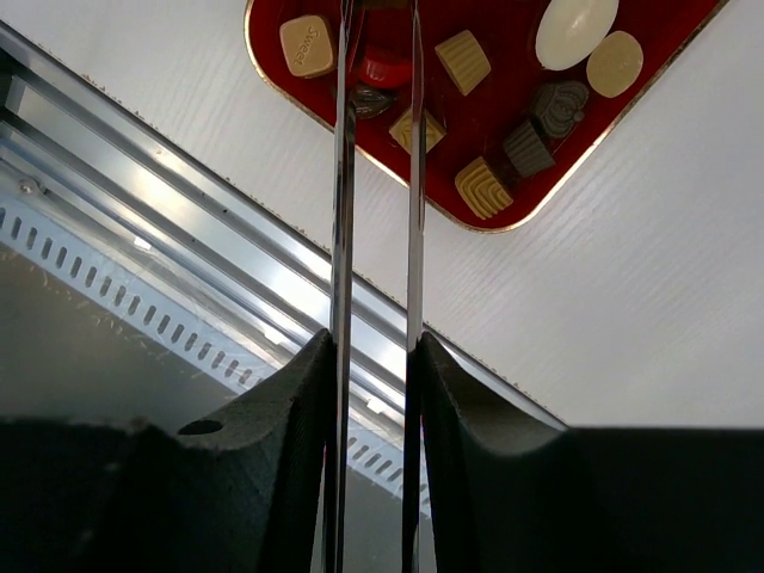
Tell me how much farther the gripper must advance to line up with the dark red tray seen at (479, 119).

13.0 cm

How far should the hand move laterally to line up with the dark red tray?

5.0 cm right

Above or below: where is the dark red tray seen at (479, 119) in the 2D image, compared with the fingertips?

above

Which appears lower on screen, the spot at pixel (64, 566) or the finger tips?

the spot at pixel (64, 566)

